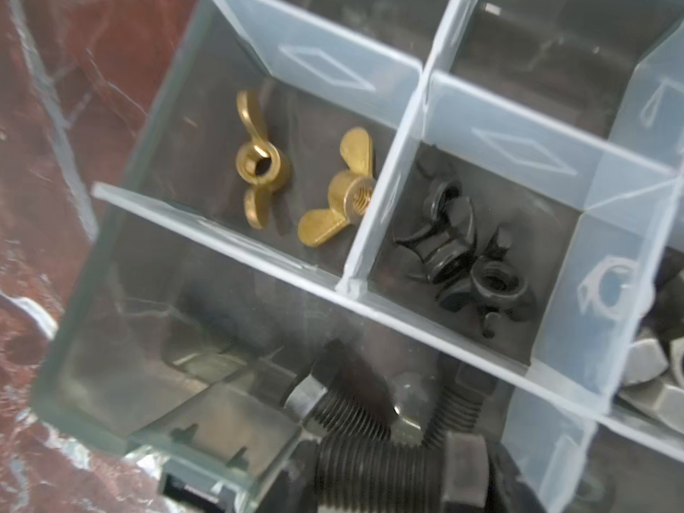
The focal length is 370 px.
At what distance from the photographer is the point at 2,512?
18.1 cm

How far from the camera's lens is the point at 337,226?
0.479 ft

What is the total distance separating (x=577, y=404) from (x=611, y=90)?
0.126 metres

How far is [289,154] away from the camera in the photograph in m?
0.163

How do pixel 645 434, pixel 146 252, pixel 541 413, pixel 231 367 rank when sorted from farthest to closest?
pixel 231 367
pixel 146 252
pixel 541 413
pixel 645 434

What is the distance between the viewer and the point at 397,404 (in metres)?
0.152

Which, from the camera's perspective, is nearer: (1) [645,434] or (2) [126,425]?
(1) [645,434]

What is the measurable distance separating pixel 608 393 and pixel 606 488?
3.28 inches

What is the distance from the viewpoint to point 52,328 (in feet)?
0.593

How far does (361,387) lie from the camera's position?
0.509ft

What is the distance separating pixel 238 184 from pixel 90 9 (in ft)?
0.352

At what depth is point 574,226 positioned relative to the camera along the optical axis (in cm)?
14.0

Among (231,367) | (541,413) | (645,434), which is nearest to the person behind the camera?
(645,434)

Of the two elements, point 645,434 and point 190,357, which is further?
point 190,357

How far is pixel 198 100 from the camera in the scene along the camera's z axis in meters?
0.131

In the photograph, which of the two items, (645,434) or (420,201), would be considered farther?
(420,201)

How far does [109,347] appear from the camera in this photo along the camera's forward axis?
0.467ft

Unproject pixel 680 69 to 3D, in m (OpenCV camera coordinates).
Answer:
(0.108, -0.056, 0.102)

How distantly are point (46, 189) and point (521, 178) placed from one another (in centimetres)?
20.5

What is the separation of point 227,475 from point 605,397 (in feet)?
0.347

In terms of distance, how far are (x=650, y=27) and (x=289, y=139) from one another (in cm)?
14.5

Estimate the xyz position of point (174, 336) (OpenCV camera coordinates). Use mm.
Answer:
(-68, 31, 168)

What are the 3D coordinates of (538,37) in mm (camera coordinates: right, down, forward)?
(84, -88, 145)
